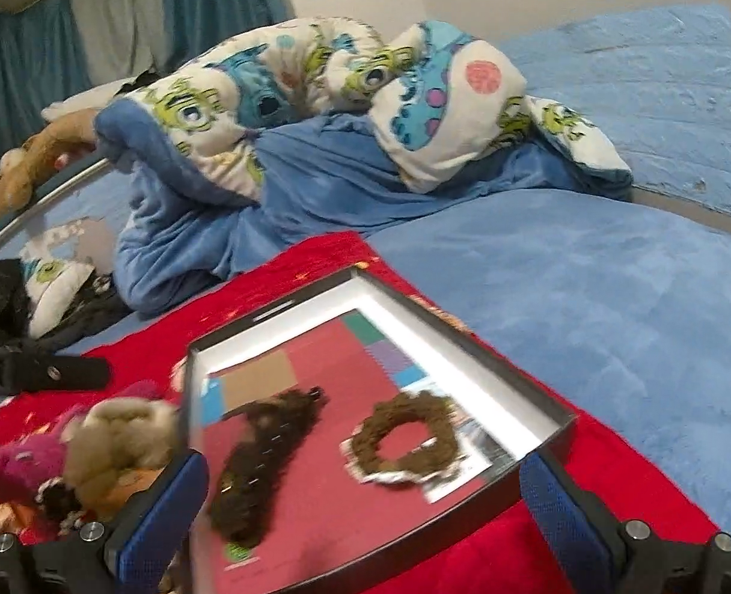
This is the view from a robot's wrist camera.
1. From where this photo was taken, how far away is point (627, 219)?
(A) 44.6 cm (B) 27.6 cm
A
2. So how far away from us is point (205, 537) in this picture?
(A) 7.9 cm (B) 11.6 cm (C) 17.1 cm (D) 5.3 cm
C
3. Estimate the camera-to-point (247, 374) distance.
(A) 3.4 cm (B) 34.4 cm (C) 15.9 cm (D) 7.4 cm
B
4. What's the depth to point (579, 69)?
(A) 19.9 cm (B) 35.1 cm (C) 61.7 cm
C
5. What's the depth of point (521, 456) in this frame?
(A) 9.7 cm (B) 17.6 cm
B
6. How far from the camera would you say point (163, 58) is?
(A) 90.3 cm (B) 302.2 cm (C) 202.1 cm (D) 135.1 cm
D
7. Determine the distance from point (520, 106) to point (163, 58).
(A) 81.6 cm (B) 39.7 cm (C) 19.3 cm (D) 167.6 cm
D
